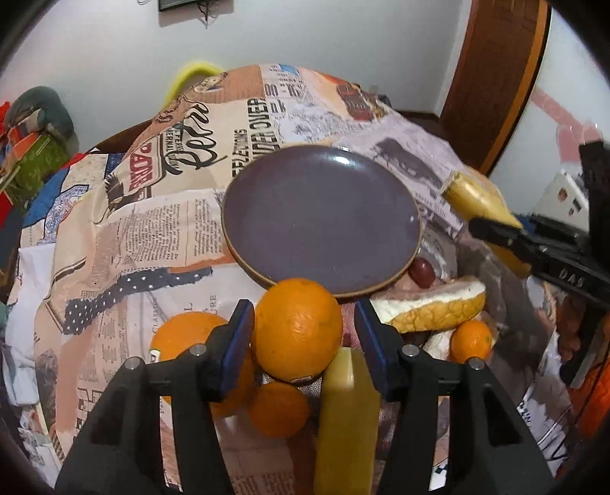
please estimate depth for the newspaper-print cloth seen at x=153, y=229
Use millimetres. 195 millimeters
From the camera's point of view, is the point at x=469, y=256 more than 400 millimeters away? nope
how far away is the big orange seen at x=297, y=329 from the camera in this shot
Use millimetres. 108 millimeters
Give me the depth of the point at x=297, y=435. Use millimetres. 111 millimeters
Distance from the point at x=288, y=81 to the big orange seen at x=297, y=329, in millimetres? 598 millimeters
